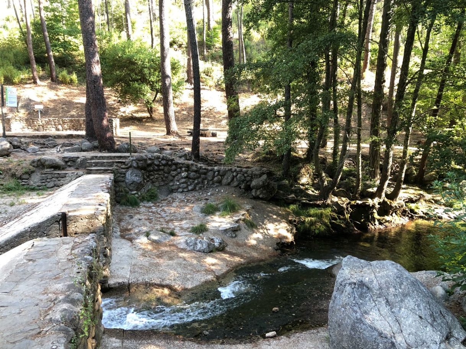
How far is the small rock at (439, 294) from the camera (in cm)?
489.8
